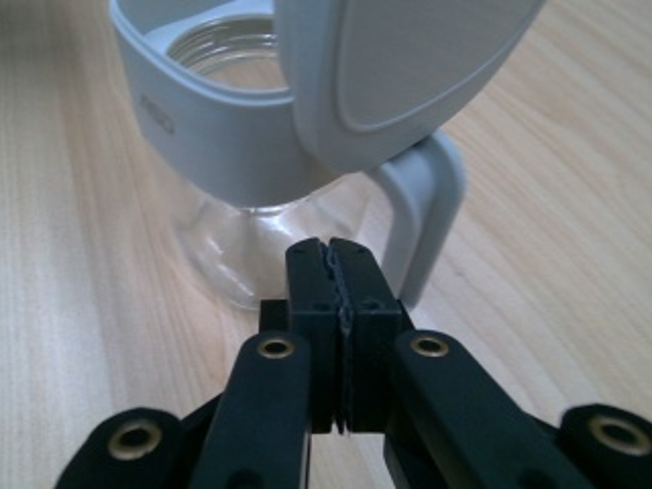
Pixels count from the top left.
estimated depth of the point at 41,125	22.9 centimeters
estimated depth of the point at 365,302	8.2 centimeters
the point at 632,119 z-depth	28.7 centimeters
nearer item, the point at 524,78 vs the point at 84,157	the point at 84,157
